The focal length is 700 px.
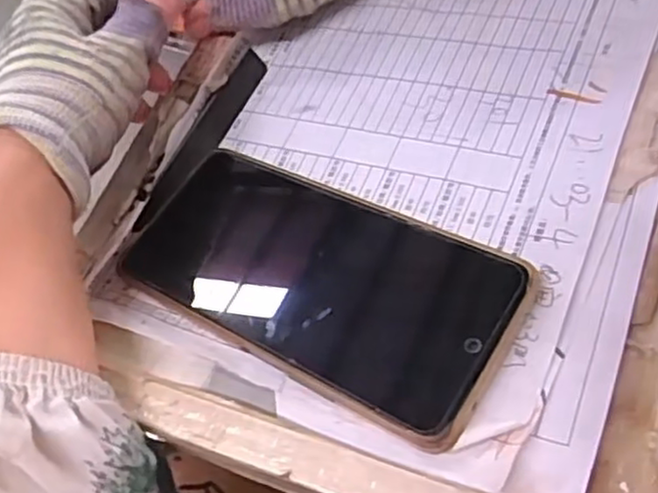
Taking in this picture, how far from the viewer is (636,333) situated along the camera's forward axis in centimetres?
23.9

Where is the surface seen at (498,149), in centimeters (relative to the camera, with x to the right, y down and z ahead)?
(7.1, -4.1, 29.6)

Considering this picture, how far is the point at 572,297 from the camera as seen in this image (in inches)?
9.86

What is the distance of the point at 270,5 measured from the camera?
1.150 feet

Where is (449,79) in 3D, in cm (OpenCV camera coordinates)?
(5.5, -7.7, 32.3)

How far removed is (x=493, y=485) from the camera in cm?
22.2

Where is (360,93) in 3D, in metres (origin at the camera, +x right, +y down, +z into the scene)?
(0.015, -0.073, 0.334)

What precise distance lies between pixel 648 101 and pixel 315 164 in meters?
0.14

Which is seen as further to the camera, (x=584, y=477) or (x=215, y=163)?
(x=215, y=163)

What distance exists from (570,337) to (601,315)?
0.01 meters

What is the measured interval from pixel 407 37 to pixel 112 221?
166mm

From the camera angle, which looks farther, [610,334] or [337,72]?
[337,72]

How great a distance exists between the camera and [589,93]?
0.30 m

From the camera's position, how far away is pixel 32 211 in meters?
0.30

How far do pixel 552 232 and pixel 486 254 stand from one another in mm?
26

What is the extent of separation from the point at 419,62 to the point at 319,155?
0.219ft

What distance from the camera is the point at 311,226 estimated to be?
11.60 inches

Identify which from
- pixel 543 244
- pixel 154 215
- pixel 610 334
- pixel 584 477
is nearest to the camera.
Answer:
pixel 584 477

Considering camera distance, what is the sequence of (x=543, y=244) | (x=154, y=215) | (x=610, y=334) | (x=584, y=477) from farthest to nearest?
(x=154, y=215)
(x=543, y=244)
(x=610, y=334)
(x=584, y=477)

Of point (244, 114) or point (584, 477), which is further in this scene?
point (244, 114)

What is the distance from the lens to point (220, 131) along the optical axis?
34.6 cm

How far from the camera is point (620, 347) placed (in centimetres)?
23.7

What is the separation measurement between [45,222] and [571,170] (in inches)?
8.73
